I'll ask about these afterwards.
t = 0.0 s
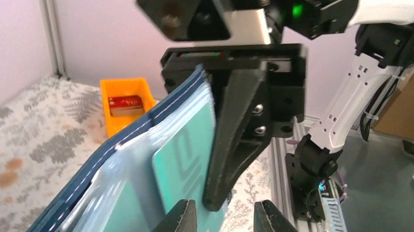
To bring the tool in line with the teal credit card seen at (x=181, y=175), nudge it left.
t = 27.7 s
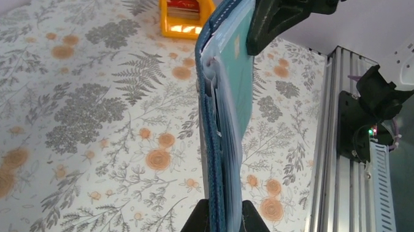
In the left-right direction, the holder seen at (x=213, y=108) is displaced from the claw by 0.4 centimeters left.
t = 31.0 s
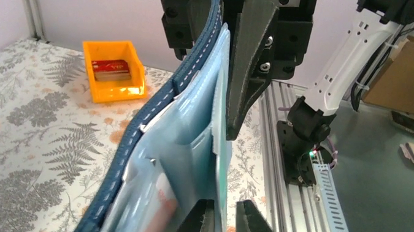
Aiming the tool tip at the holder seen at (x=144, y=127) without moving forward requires 2.3 centimeters left and 3.9 centimeters up.
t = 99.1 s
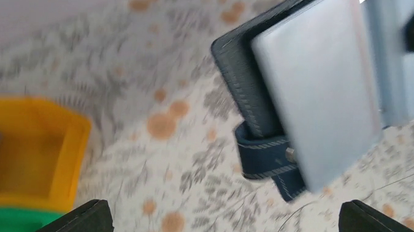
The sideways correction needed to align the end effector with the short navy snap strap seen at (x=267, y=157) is 2.2 centimeters right.
